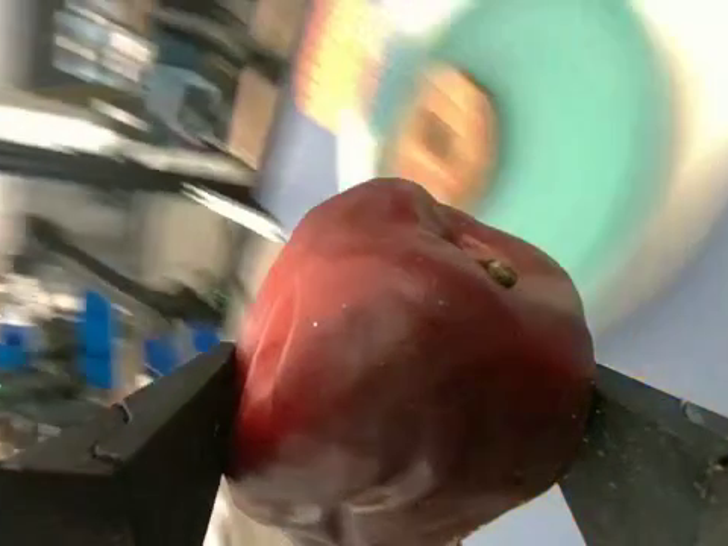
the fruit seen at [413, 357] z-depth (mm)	67
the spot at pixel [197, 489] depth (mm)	80
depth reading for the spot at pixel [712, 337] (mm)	226
